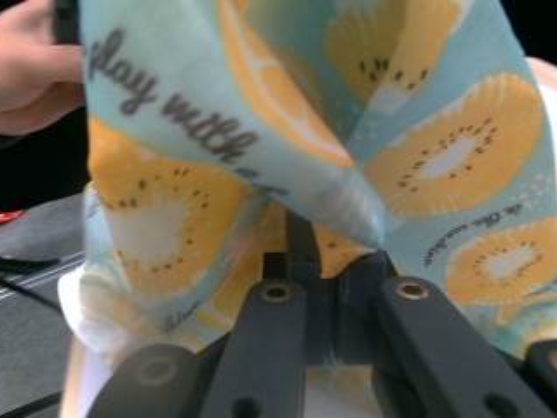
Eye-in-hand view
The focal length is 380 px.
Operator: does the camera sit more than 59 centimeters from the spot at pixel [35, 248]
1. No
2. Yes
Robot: 2
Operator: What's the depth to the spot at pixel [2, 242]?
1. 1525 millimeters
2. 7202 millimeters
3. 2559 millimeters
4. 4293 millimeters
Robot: 1
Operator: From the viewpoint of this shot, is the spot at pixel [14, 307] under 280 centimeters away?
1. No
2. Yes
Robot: 2
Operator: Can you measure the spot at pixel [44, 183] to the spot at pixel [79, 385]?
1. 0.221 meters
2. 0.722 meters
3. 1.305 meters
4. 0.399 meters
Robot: 3
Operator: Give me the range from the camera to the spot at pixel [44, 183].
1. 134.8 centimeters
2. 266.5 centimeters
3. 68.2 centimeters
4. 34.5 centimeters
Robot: 1
